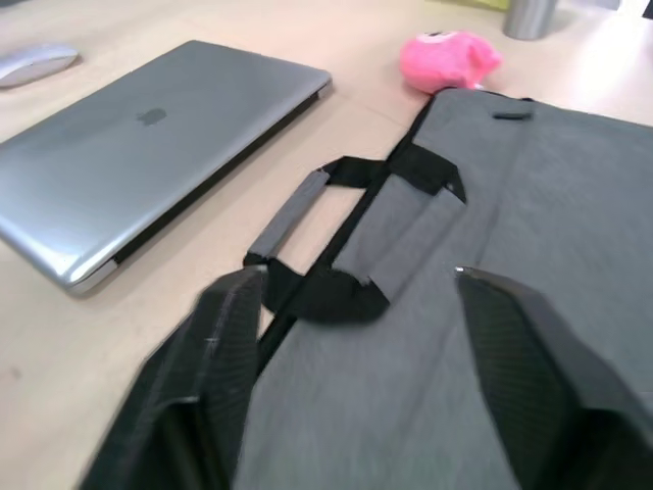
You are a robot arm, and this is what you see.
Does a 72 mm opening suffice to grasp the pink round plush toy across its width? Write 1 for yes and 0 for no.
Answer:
1
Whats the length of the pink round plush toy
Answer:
103 mm
